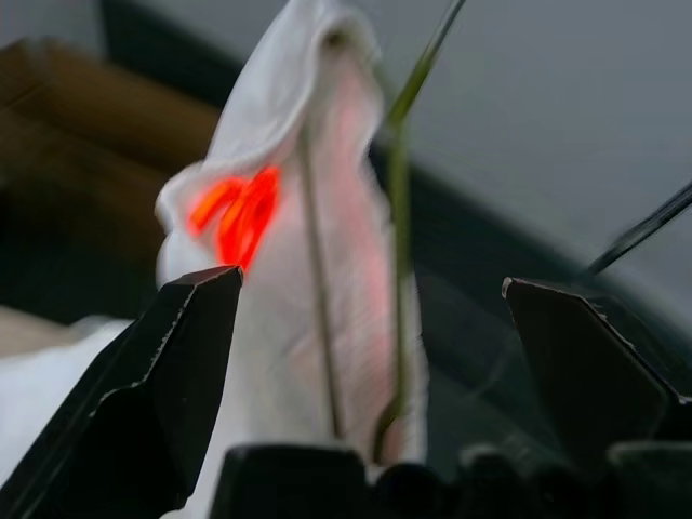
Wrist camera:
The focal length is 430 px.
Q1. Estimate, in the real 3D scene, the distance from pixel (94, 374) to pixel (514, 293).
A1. 8.7 cm

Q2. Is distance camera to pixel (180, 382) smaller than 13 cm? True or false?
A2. True

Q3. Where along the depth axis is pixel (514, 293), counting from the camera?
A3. 10.1 cm

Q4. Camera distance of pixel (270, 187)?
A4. 16.8 cm

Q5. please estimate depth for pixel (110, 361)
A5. 6.2 cm

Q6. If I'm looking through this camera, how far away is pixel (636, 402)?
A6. 6.4 cm

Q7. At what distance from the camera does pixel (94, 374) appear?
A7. 6.0 cm

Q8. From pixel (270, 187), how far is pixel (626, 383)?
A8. 13.3 cm

